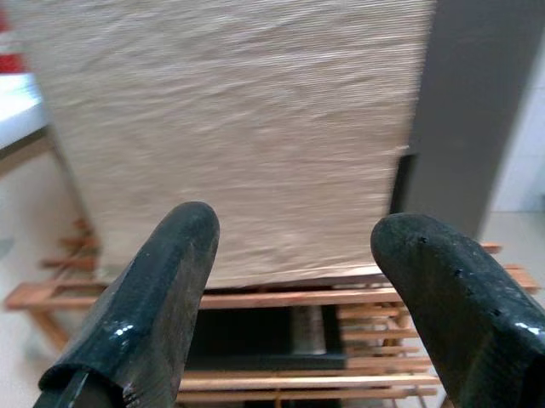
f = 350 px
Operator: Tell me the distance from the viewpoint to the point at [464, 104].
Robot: The camera is 0.287 meters from the point at [464, 104].
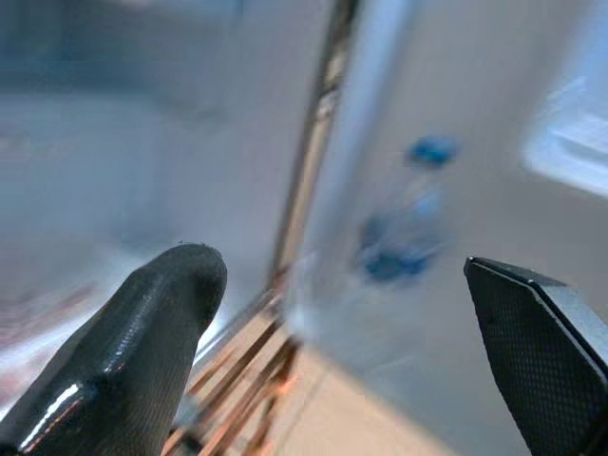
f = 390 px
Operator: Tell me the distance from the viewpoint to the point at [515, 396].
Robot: The camera is 0.079 meters from the point at [515, 396].
